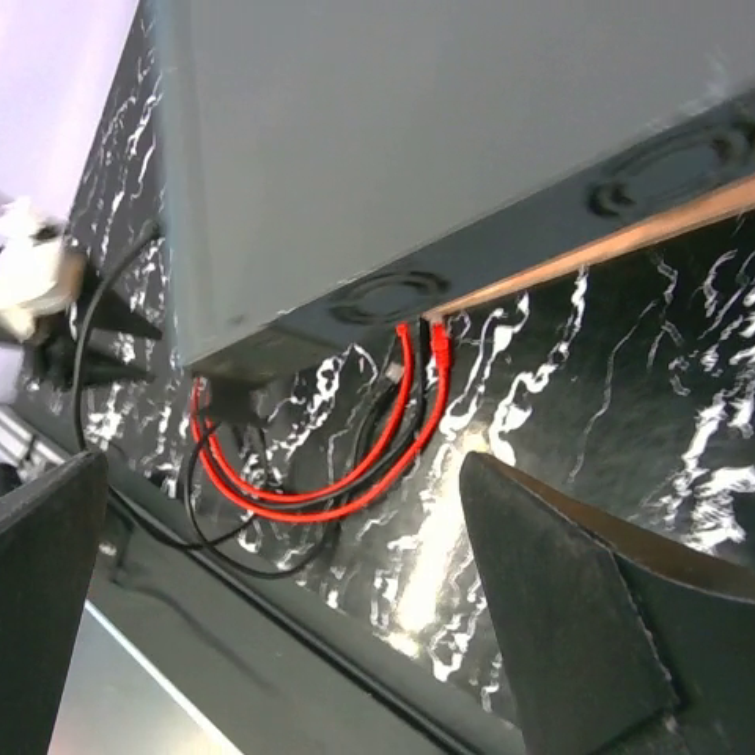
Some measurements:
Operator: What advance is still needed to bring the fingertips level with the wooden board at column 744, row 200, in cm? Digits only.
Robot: 24.7
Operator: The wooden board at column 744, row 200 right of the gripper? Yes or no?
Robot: yes
